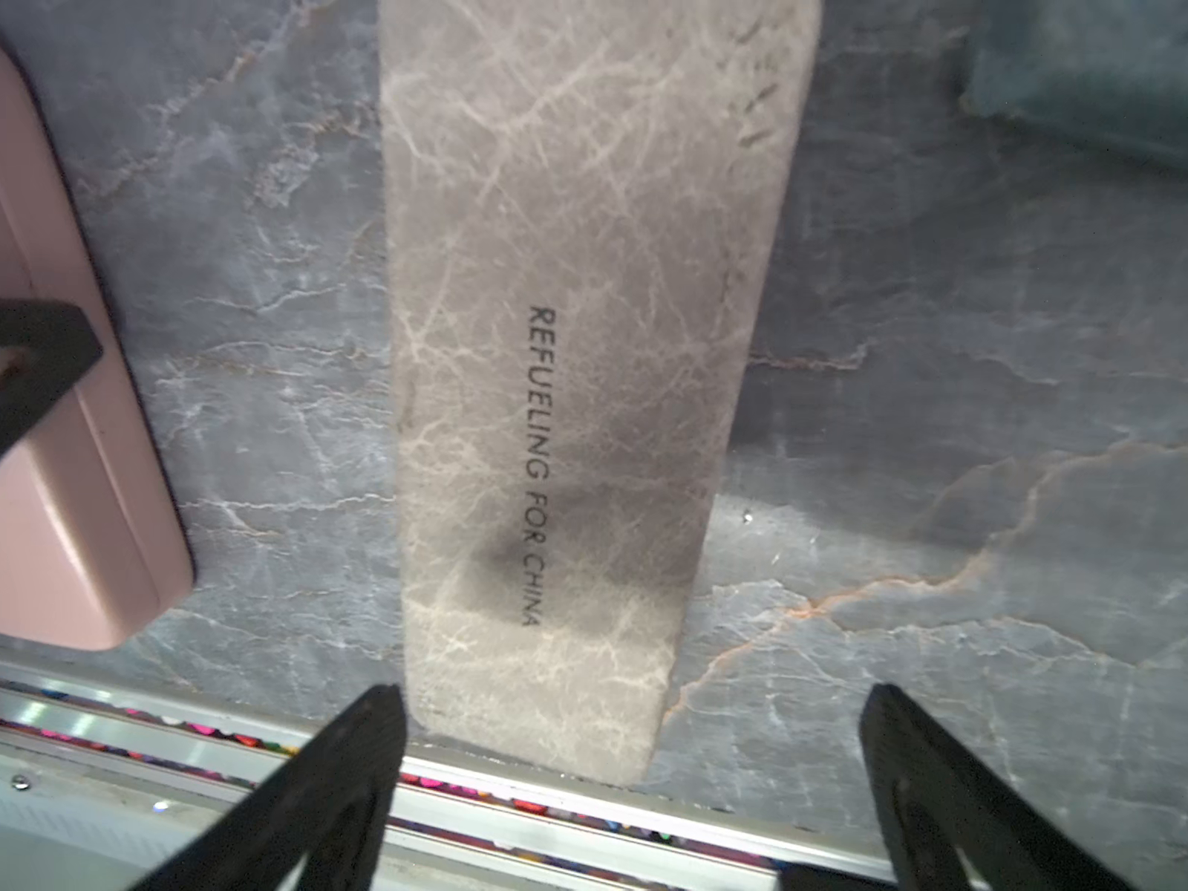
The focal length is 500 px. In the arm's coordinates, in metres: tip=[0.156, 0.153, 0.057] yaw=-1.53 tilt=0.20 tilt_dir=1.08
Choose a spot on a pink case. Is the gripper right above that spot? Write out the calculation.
Pink case: pixel (57, 558)
Going straight down, the gripper lands at: (642, 649)
Offset right in the picture ≈ -0.171 m
Offset up in the picture ≈ -0.002 m
Picture right, in the arm's axes = (cos(yaw), sin(yaw)) = (cos(-1.53), sin(-1.53)) = (0.041, -0.999)
Picture up, in the arm's axes = (-sin(yaw), cos(yaw)) = (0.999, 0.041)
Move = offset right × picture right + offset up × picture up = -0.171 × (0.041, -0.999) + (-0.002) × (0.999, 0.041) = (-0.009, 0.171) m
Goal = tip + move = (0.156, 0.153) + (-0.009, 0.171) = (0.147, 0.324) m
Distance to move = √((-0.009)² + 0.171²) = 0.171 m
Lined up (within 0.02 m)? 0.171 ≥ 0.02, so no
